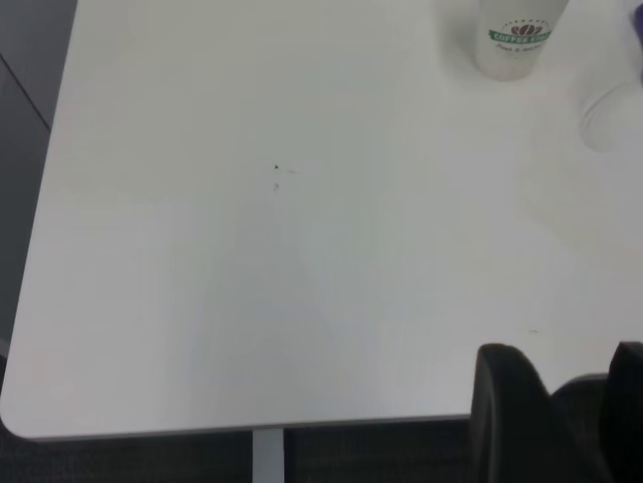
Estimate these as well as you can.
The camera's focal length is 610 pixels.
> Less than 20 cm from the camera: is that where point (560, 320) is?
nope
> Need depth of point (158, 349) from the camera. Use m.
0.499 m
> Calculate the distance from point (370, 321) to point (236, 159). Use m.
0.203 m
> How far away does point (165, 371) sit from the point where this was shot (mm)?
491 mm
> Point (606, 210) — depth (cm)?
53.7 cm
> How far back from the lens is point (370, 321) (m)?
0.502 m
